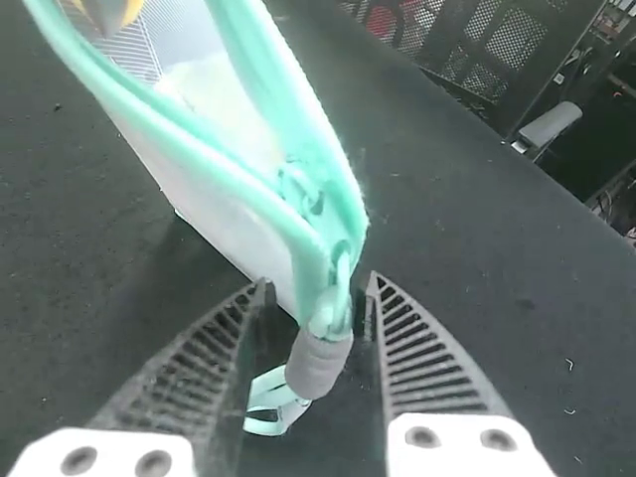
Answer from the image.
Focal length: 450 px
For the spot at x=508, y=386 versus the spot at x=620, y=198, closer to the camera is the spot at x=508, y=386.
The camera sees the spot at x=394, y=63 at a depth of 19.0 inches.
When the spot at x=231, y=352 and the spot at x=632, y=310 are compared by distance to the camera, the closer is the spot at x=231, y=352.
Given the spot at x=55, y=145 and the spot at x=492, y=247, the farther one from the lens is the spot at x=492, y=247.
